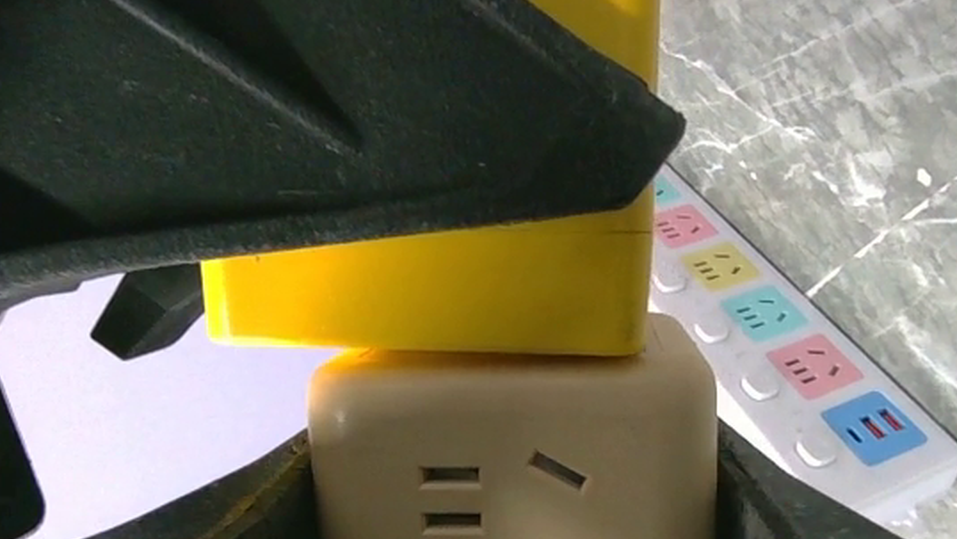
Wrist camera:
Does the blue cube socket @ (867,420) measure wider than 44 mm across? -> no
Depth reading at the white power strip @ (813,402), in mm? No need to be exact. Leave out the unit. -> 347
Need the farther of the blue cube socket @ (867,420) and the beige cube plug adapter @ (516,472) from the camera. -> blue cube socket
